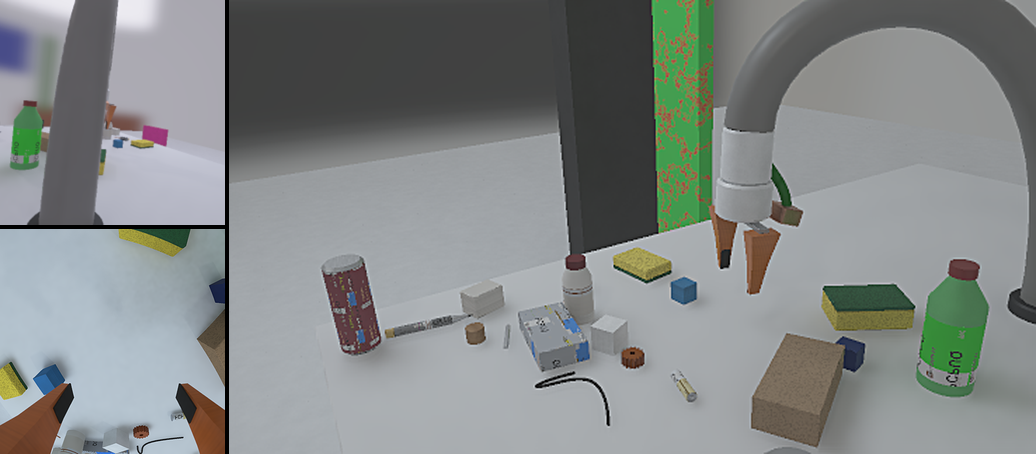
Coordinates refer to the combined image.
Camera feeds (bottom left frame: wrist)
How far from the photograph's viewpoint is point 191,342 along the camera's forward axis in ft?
0.493

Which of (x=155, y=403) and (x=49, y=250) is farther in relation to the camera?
(x=155, y=403)

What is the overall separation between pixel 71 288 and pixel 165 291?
11.3cm

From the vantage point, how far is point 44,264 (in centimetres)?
13.7

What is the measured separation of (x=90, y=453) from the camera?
0.702 ft

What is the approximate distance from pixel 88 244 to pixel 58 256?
0.041m

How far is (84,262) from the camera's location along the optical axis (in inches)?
5.24

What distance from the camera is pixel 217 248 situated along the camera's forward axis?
0.104 meters

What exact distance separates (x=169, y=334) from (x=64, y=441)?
28.1 cm

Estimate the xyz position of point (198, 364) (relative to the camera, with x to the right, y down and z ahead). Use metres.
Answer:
(0.126, 0.034, 0.159)

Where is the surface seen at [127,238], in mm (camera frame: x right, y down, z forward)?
(14, -117, 113)

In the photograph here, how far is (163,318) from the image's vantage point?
0.145m

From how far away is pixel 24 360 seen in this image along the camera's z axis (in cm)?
18.4

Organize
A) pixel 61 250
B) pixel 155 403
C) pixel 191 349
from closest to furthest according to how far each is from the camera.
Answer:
pixel 61 250 < pixel 191 349 < pixel 155 403

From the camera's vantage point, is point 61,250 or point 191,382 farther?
point 191,382

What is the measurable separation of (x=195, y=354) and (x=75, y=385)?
7.19 inches

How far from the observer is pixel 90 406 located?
19.8 centimetres
